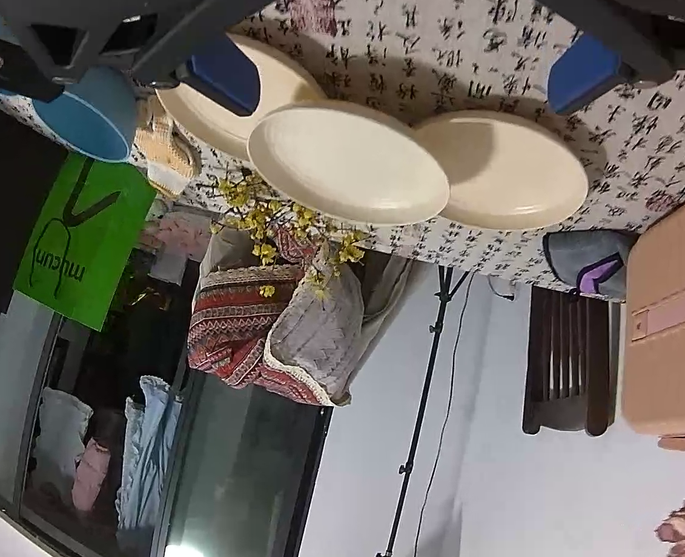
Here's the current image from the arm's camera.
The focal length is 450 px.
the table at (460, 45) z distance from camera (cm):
29.6
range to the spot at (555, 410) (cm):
95.1
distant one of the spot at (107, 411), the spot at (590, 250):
spot at (107, 411)
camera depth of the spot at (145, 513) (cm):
239.7
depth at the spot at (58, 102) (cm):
45.7
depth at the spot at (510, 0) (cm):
24.2
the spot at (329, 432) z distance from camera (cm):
192.0
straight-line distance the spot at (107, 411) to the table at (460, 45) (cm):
332.0
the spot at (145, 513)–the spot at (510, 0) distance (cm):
306.6
